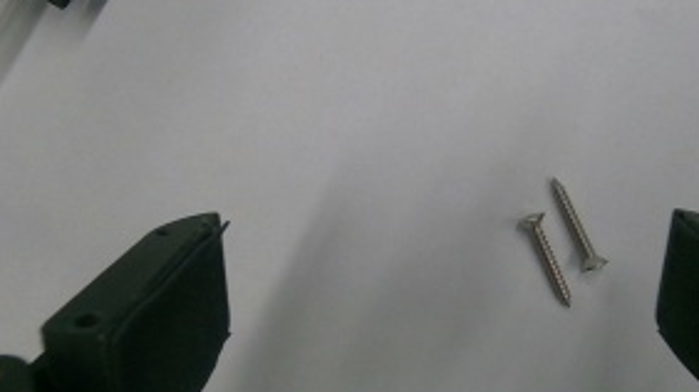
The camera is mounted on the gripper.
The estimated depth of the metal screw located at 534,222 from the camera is 13.4 centimeters.
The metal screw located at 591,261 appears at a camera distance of 13.3 centimeters.
